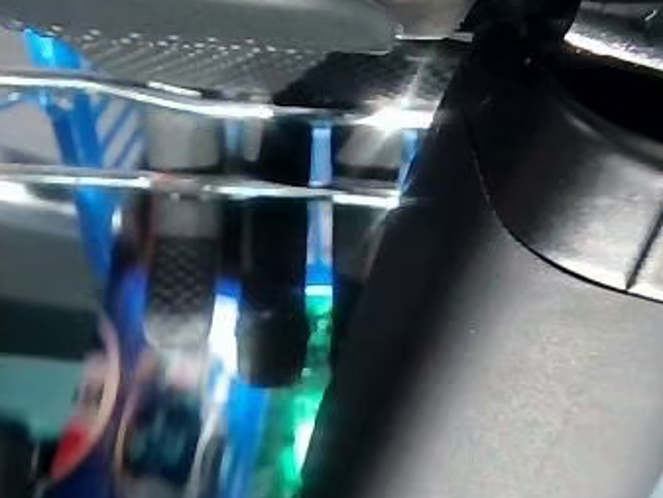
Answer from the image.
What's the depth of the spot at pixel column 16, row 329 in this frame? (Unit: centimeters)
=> Close to 53.3 cm.
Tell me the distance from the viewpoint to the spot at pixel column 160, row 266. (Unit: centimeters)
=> Looks like 17.9 cm.
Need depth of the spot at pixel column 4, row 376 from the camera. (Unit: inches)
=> 22.6 in.
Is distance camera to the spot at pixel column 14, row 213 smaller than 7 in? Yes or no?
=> no
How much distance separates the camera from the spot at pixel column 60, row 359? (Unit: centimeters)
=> Depth: 59.9 cm.
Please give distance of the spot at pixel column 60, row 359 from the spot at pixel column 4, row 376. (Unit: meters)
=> About 0.047 m apart.
